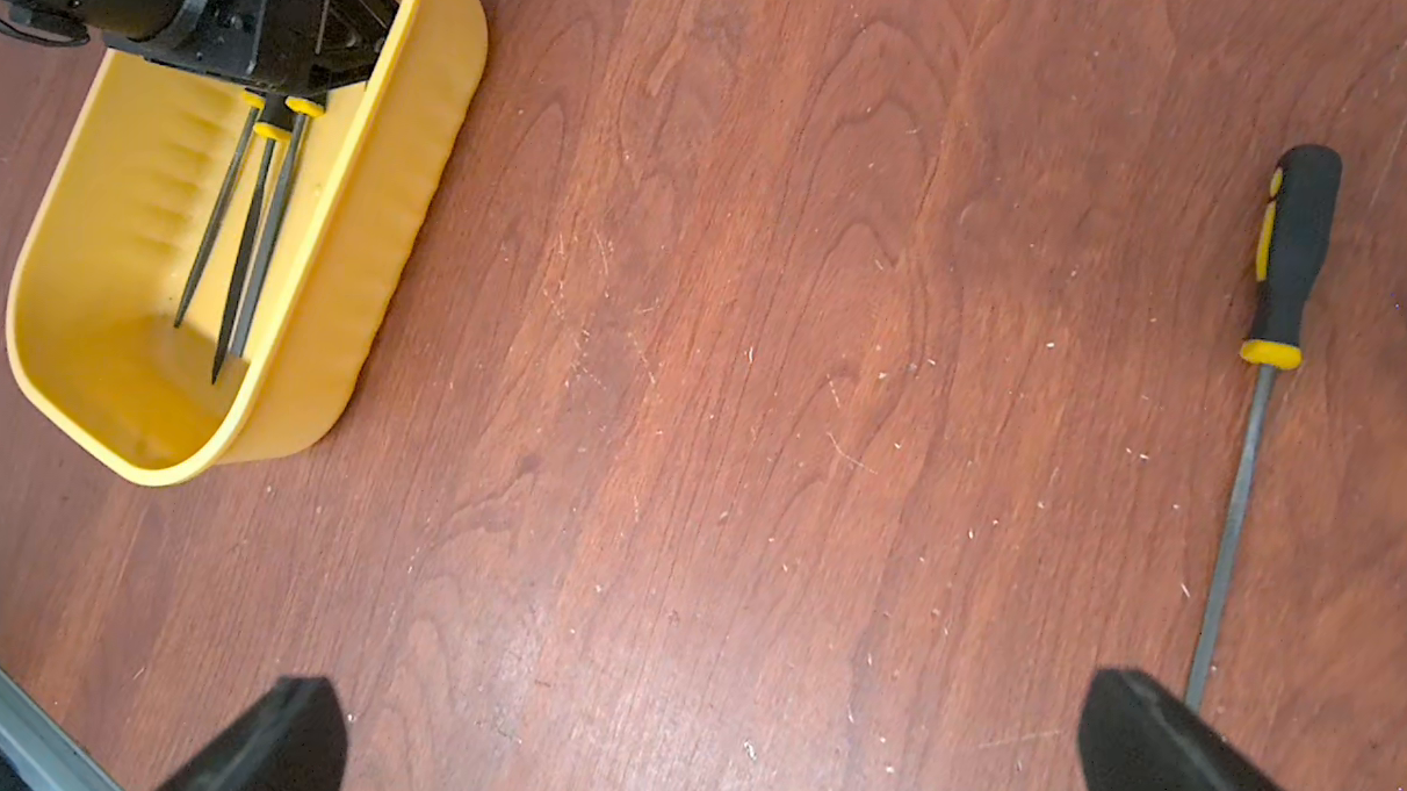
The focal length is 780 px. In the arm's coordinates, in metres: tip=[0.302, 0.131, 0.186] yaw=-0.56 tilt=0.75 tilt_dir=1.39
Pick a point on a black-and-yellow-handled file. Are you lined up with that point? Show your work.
Black-and-yellow-handled file: at (1292, 253)
Spot straight below the gripper: (900, 565)
Offset right in the picture ≈ 0.116 m
Offset up in the picture ≈ 0.086 m
Picture right, in the arm's axes = (cos(yaw), sin(yaw)) = (cos(-0.56), sin(-0.56)) = (0.847, -0.531)
Picture up, in the arm's axes = (-sin(yaw), cos(yaw)) = (0.531, 0.847)
Move = offset right × picture right + offset up × picture up = 0.116 × (0.847, -0.531) + 0.086 × (0.531, 0.847) = (0.144, 0.011) m
Target = tip + move = (0.302, 0.131) + (0.144, 0.011) = (0.446, 0.142) m
Distance to move = √(0.144² + 0.011²) = 0.144 m
Lined up (within 0.02 m)? 0.144 ≥ 0.02, so no
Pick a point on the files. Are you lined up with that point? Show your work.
Files: at (249, 247)
Spot straight below the gripper: (900, 565)
Offset right in the picture ≈ -0.307 m
Offset up in the picture ≈ 0.126 m
Picture right, in the arm's axes = (cos(yaw), sin(yaw)) = (cos(-0.56), sin(-0.56)) = (0.847, -0.531)
Picture up, in the arm's axes = (-sin(yaw), cos(yaw)) = (0.531, 0.847)
Move = offset right × picture right + offset up × picture up = -0.307 × (0.847, -0.531) + 0.126 × (0.531, 0.847) = (-0.193, 0.270) m
Target = tip + move = (0.302, 0.131) + (-0.193, 0.270) = (0.109, 0.401) m
Distance to move = √((-0.193)² + 0.270²) = 0.332 m
Lined up (within 0.02 m)? 0.332 ≥ 0.02, so no
